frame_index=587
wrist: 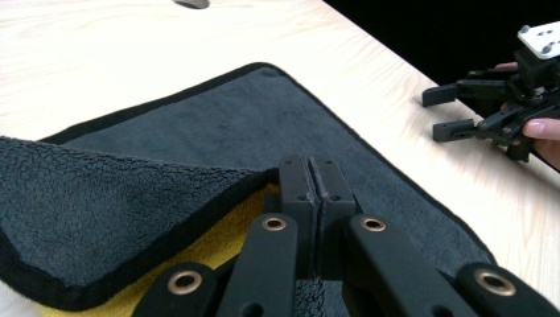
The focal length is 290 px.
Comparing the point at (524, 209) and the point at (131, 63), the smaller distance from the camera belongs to the point at (131, 63).
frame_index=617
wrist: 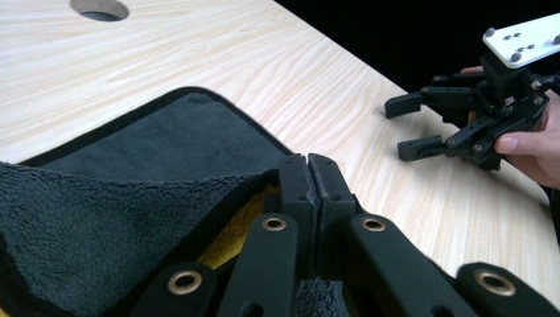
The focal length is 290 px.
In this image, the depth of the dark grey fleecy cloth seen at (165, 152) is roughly 20.3 centimetres.
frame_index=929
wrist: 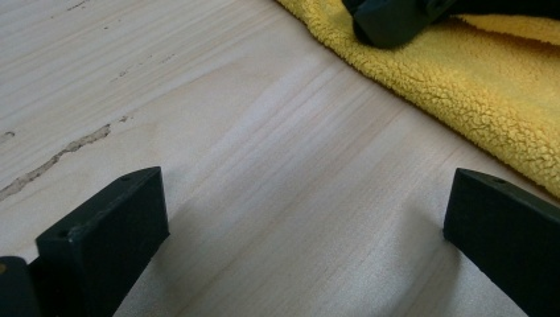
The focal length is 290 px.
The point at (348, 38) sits 12.6 centimetres from the camera.
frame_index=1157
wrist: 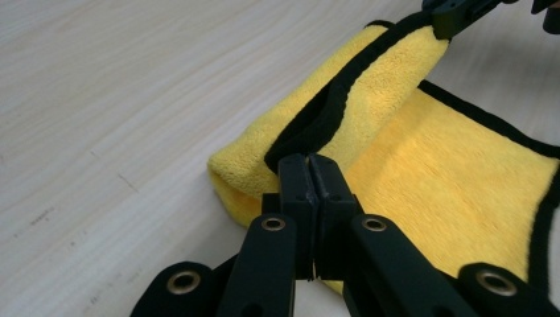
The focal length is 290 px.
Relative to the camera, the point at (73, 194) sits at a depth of 16.9 centimetres.
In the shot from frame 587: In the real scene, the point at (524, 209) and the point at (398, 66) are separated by 24.7 centimetres, point to point.
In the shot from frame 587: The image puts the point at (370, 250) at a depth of 6.2 centimetres.
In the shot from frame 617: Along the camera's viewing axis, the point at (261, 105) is 27.6 centimetres out.
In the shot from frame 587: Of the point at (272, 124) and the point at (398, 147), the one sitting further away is the point at (398, 147).
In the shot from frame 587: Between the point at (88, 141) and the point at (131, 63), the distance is 9.3 centimetres.
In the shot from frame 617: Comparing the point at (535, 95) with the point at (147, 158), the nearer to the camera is the point at (147, 158).
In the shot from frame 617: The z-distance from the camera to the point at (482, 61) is 27.4 centimetres.
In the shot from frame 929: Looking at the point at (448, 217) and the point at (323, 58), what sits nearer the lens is the point at (448, 217).
